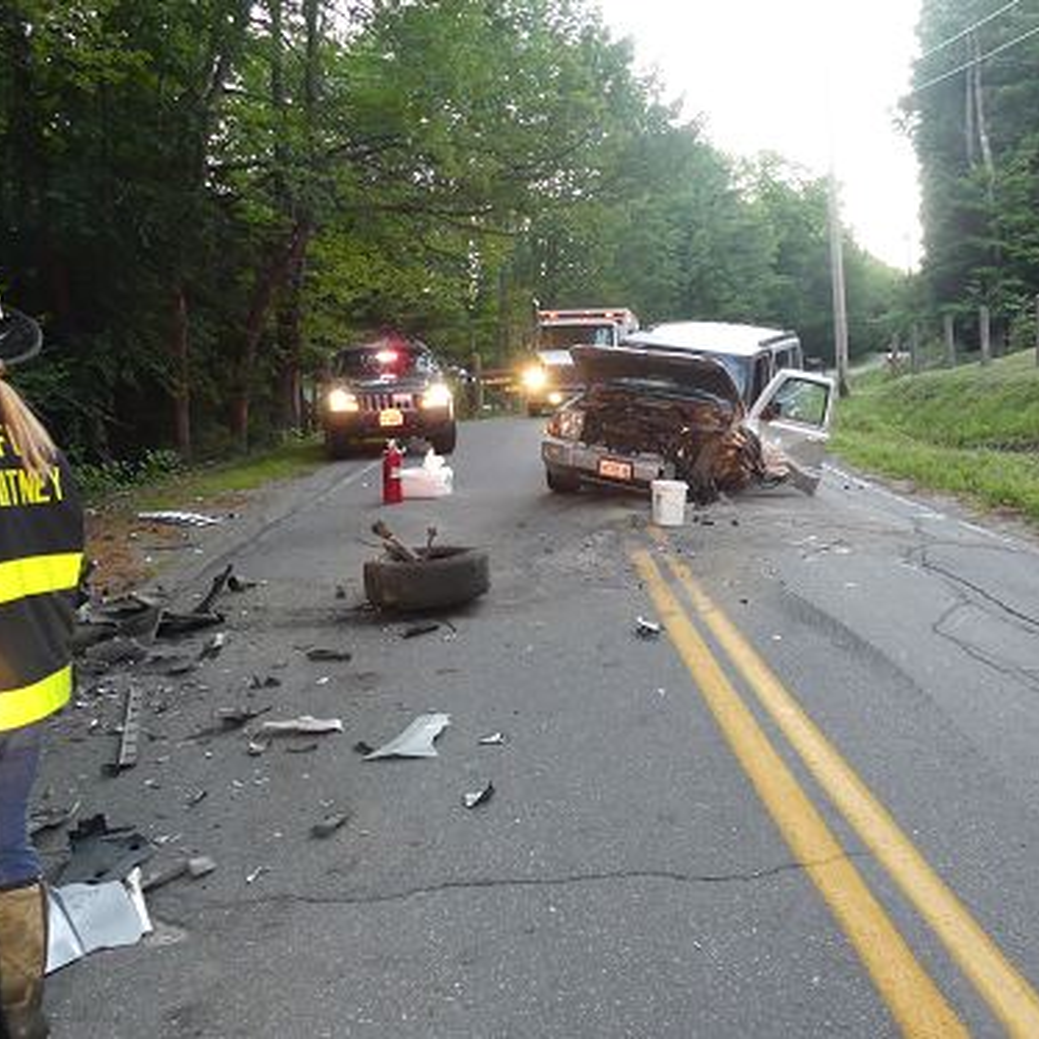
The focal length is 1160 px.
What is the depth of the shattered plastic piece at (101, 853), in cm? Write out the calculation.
Edges: (53, 882), (151, 842)
Physical size: about 36.6 cm
Apparent size = sqrt((151 - 53)^2 + (882 - 842)^2) = 106 px
Distance = focal length * physical size / apparent size = 1160 * 36.6 / 106 = 400.5 cm
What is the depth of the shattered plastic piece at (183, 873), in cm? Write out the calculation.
Edges: (141, 883), (216, 863)
Physical size: about 25.5 cm
Apparent size = sqrt((216 - 141)^2 + (883 - 863)^2) = 78 px
Distance = focal length * physical size / apparent size = 1160 * 25.5 / 78 = 379.2 cm
